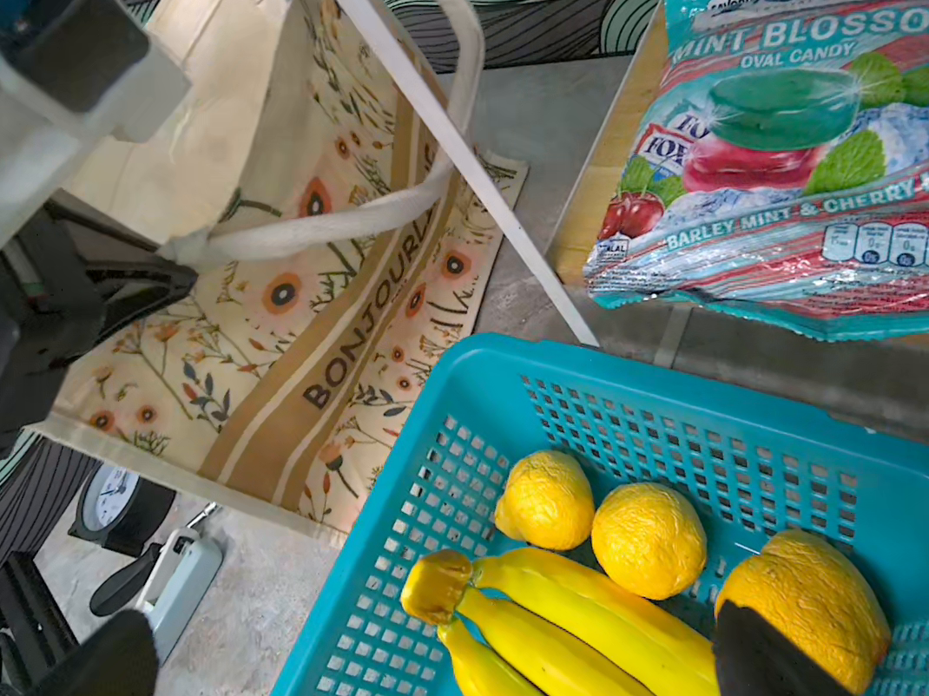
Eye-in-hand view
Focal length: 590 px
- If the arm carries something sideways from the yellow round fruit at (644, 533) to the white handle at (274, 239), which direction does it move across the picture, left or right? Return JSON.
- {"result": "left"}
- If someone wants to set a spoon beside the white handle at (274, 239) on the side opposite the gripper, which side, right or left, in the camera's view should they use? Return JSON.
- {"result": "left"}
